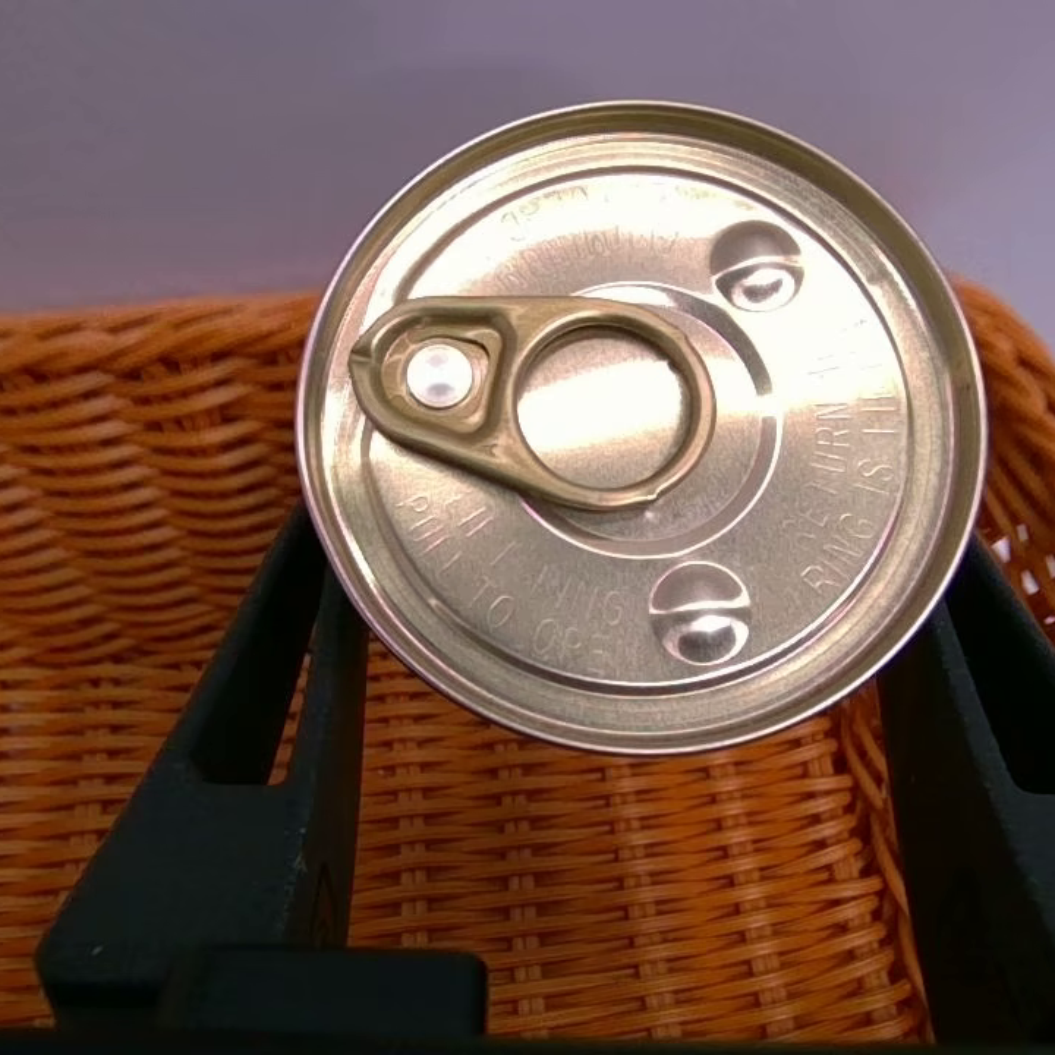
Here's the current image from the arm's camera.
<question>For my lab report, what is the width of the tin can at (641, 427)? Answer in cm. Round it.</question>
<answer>7cm</answer>
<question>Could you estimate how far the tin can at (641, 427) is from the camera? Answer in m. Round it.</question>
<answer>0.10m</answer>
